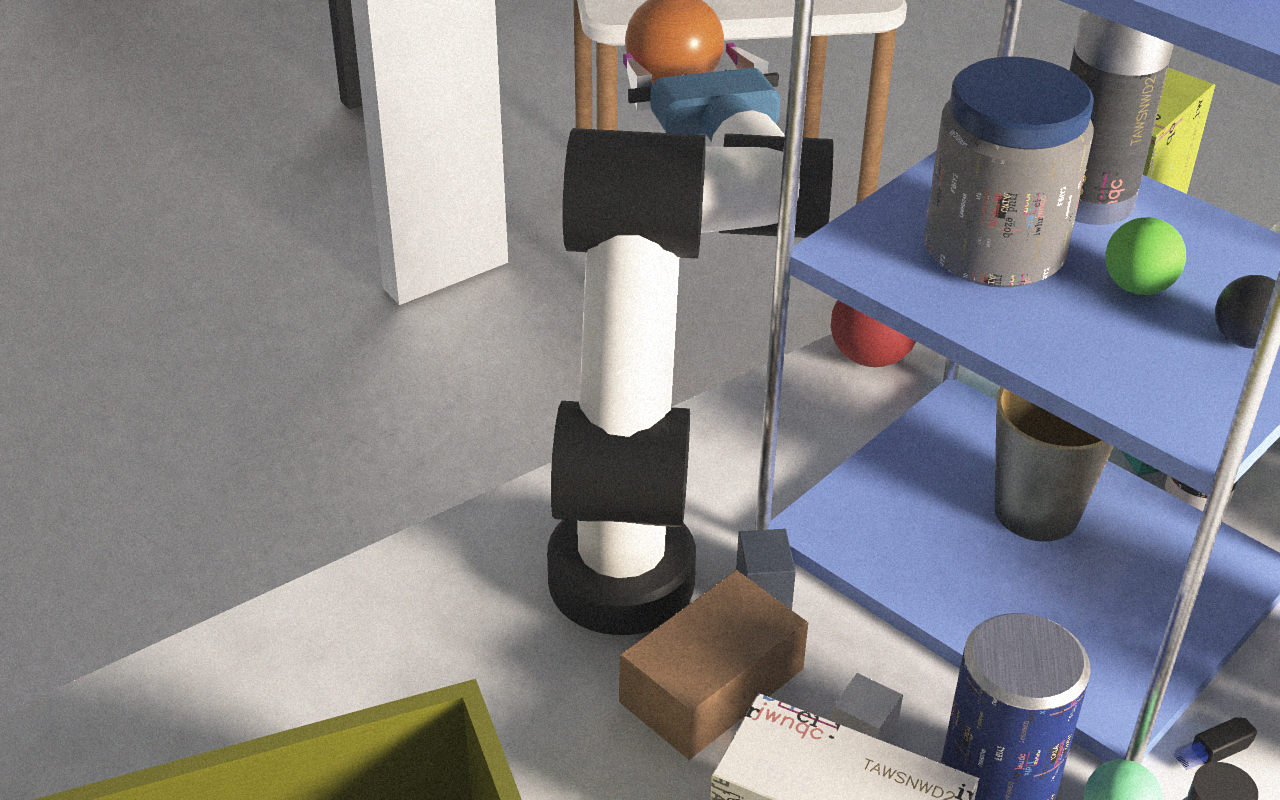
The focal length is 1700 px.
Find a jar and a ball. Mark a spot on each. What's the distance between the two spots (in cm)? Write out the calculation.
Jar: pixel (1009, 171), depth ≈ 89.4 cm
Ball: pixel (1145, 256), depth ≈ 91.7 cm
Offset across the image ≈ 8.9 cm
Depth offset = 91.7 - 89.4 = 2.3 cm
Distance = √(offset across the image² + depth offset²) = √(8.9² + 2.3²) = 9.2 cm
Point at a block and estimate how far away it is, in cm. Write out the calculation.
Location: (768, 562)
Edges: (736, 569), (794, 569)
Size in pixels = 794 - 736 = 58 px
True size ≈ 3.6 cm
Depth = focal length × true size / size in pixels = 1700 × 3.6 / 58 = 105.5 cm
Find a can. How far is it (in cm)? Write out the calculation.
Location: (1016, 706)
Edges: (954, 697), (1076, 722)
Size in pixels = √((1076 - 954)² + (722 - 697)²) = 125 px
True size ≈ 6.4 cm
Depth = focal length × true size / size in pixels = 1700 × 6.4 / 125 = 87.0 cm
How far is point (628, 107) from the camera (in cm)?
295.3
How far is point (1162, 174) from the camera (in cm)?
121.6
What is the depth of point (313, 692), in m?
1.03
